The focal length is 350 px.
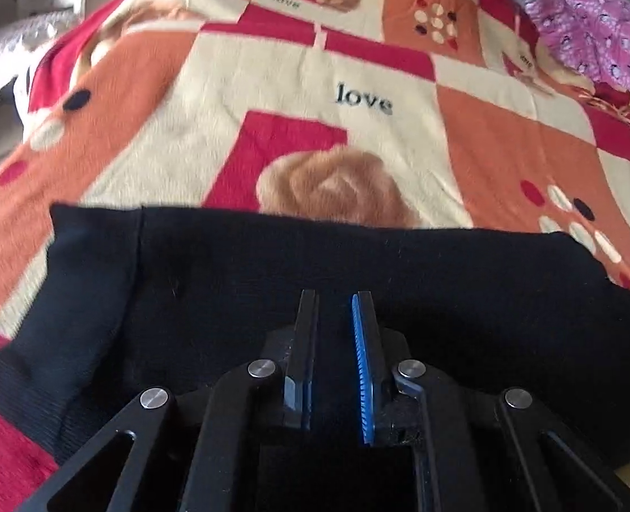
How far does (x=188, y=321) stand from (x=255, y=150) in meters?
0.156

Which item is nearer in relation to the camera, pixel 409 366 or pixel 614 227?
pixel 409 366

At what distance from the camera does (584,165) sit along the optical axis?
0.315 meters

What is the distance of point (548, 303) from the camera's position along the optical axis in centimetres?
14.4

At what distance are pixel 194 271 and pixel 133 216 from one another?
4.1 centimetres

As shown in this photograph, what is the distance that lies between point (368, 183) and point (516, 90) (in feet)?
0.889

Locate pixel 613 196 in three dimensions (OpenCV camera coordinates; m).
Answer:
(0.364, -0.061, 0.305)

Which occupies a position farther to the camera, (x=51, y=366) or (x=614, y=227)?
(x=614, y=227)

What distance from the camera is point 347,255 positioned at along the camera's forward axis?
0.152 m

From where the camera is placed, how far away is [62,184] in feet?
0.625

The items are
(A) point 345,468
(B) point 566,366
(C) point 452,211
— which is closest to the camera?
(A) point 345,468

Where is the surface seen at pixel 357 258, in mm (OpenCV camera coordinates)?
(19, 1, 152)

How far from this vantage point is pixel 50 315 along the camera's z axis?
0.367 ft

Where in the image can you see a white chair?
(28, 9)

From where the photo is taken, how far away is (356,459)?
4.12 inches

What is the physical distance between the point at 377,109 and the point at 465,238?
17.5 centimetres

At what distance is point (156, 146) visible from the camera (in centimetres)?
23.2

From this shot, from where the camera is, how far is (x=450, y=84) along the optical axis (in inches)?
12.62
